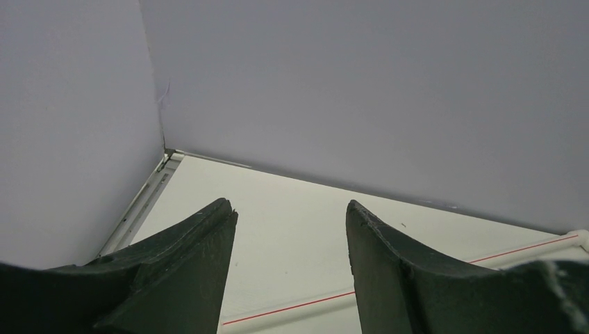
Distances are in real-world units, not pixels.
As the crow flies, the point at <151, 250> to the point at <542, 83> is 61.2 centimeters.
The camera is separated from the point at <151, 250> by 8.3 centimeters.
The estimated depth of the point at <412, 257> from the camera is 7.7 centimeters.
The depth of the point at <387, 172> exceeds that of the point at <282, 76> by 11.3 centimeters.
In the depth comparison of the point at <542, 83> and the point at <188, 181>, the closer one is the point at <542, 83>.
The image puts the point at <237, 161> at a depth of 71.2 centimeters.
